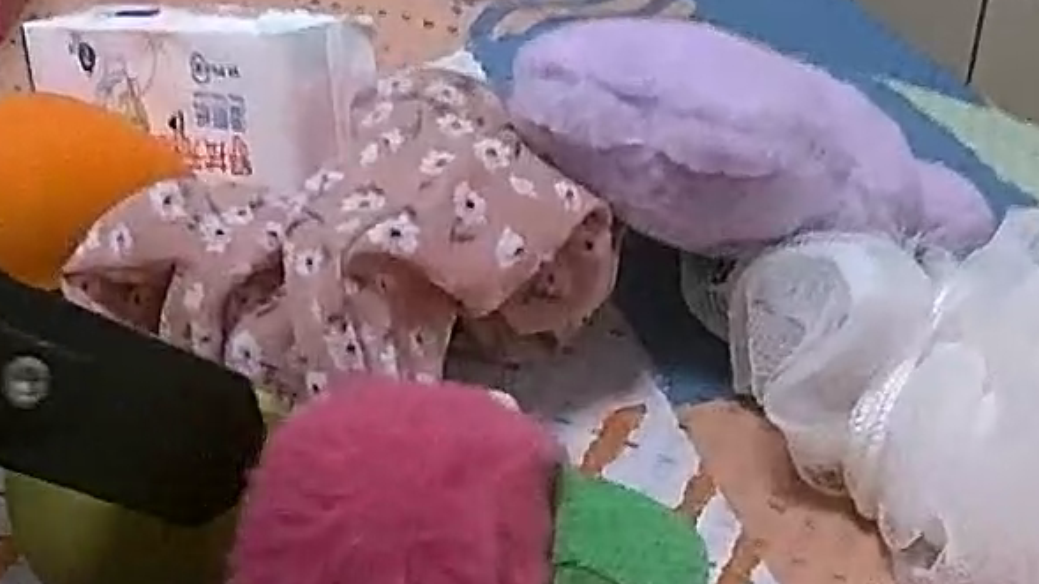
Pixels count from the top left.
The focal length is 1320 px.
Q1. Along the camera's axes, how far is it from the plush toy located at <427, 576> to the purple plush located at <720, 147> in each of left/right, up/down and forward/back? (in cm) Use signs: + is right and up and forward.
A1. 4.2, 5.2, 6.3

Q2. In terms of width, is the purple plush located at <720, 147> smaller than 6 centimeters? Answer yes or no.
A2. Yes.

